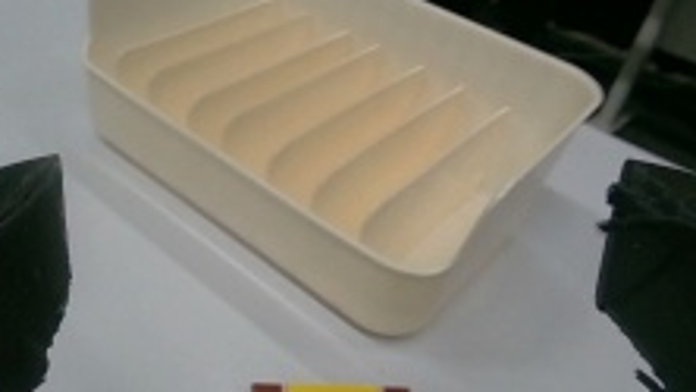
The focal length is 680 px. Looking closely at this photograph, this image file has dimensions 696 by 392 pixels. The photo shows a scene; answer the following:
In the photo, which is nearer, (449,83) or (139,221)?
(139,221)

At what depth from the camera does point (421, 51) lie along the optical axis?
1.225 ft

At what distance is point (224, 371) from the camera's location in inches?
10.72

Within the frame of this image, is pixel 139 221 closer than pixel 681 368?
No

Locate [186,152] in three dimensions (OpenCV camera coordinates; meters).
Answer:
(-0.076, -0.021, 0.313)

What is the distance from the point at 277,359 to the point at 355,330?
0.039m

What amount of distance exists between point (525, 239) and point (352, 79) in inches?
4.92

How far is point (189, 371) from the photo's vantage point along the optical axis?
26.9 cm

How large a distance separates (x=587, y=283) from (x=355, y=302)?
0.446 feet

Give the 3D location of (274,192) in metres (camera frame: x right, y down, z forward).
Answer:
(-0.031, -0.001, 0.285)

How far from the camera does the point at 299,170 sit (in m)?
0.301

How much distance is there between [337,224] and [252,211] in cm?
4.1

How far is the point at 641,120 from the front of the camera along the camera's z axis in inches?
72.49

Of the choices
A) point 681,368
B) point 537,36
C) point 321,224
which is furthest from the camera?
point 537,36

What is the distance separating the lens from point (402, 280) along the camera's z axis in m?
0.270

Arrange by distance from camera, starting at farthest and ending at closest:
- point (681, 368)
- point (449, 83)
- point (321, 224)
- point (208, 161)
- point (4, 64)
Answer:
point (4, 64), point (449, 83), point (208, 161), point (321, 224), point (681, 368)

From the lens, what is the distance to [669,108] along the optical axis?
192.6 centimetres

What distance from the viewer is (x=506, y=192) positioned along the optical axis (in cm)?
26.5

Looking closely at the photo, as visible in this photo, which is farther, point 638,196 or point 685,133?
point 685,133

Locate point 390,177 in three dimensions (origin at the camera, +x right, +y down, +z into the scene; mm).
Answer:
(19, -9, 317)

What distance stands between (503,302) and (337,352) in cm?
9.1

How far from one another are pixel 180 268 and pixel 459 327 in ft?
0.425

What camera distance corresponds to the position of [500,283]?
34.7 cm
